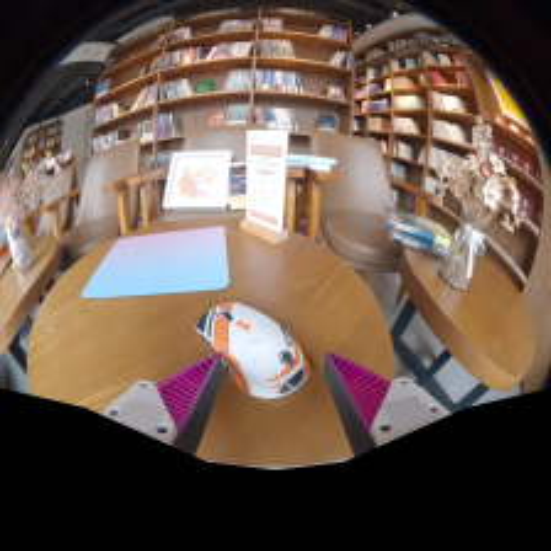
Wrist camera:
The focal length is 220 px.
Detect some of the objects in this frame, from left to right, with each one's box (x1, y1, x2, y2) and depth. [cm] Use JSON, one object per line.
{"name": "blue pink mouse pad", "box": [81, 226, 229, 298], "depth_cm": 33.4}
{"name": "brown leather chair", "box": [153, 123, 268, 224], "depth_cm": 86.4}
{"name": "white framed picture", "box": [162, 150, 231, 209], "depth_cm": 84.1}
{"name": "white orange computer mouse", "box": [197, 303, 310, 398], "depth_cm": 16.2}
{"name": "white menu sign stand", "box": [241, 130, 288, 244], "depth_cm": 34.1}
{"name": "stack of books", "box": [288, 155, 337, 172], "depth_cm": 64.1}
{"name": "brown leather chair", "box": [310, 130, 401, 273], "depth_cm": 96.5}
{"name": "stack of books", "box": [386, 207, 453, 256], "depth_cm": 44.1}

